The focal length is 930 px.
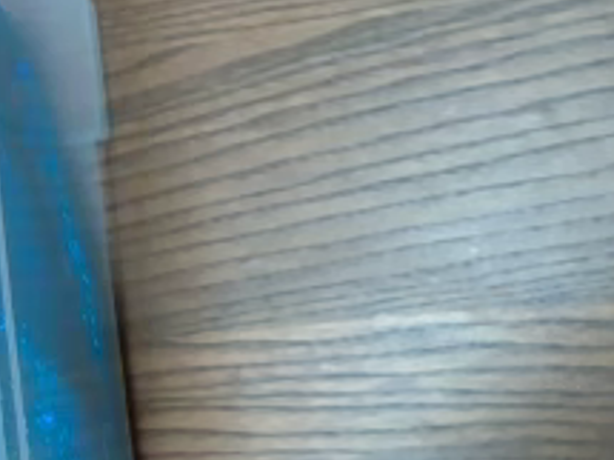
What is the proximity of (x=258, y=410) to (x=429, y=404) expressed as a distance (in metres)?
0.07

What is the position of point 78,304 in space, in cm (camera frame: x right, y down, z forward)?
(-8.2, 2.7, 35.1)

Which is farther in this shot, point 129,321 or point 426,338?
point 129,321

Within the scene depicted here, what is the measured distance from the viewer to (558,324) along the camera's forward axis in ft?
1.14

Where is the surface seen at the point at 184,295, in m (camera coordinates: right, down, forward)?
(-0.049, 0.027, 0.386)

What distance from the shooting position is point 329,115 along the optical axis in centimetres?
37.8

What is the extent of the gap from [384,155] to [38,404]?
0.523ft

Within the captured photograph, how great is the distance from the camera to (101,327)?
36.8 centimetres

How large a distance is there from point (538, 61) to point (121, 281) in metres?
0.19

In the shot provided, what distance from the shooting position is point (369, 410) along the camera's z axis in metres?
0.36

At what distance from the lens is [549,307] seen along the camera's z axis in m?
0.35

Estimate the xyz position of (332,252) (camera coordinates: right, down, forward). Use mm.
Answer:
(11, 9, 373)

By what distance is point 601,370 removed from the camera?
0.34m

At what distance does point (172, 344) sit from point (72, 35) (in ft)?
0.42

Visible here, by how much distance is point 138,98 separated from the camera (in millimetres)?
398

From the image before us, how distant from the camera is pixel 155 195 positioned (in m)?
0.39

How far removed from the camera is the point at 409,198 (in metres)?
0.37

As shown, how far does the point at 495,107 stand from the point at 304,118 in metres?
0.08

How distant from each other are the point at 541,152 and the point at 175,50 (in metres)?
0.16
